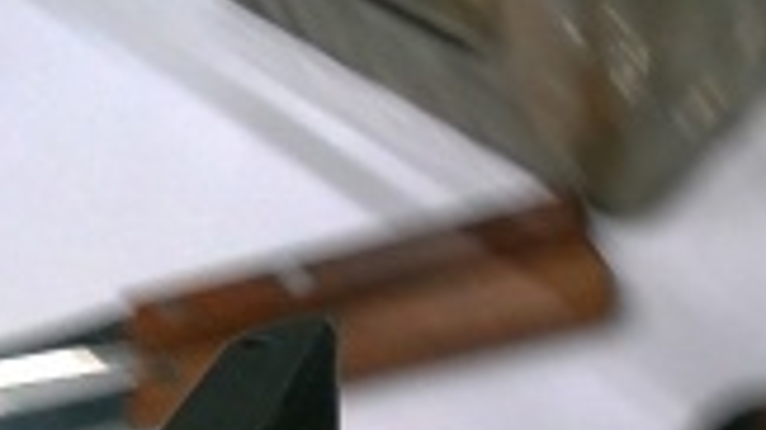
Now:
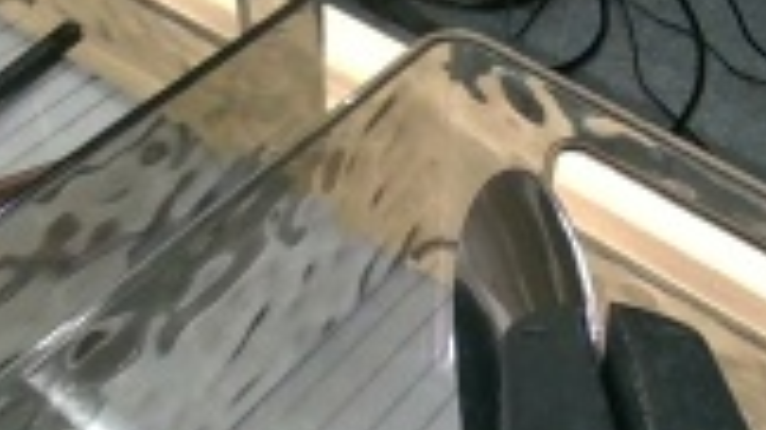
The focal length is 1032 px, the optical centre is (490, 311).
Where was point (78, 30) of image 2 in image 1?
out of view
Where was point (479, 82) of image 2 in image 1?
out of view
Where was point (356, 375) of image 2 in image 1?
out of view
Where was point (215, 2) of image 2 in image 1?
out of view
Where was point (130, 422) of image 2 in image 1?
out of view
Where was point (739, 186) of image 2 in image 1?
out of view
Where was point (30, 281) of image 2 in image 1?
out of view
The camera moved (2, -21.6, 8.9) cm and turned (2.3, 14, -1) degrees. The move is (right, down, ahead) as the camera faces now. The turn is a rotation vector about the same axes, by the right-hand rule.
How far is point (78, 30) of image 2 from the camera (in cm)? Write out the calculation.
Match in image 1: out of view, so can't triangulate
Depth ~ 33.7 cm
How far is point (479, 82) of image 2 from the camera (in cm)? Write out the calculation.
Match in image 1: out of view, so can't triangulate
Depth ~ 25.0 cm
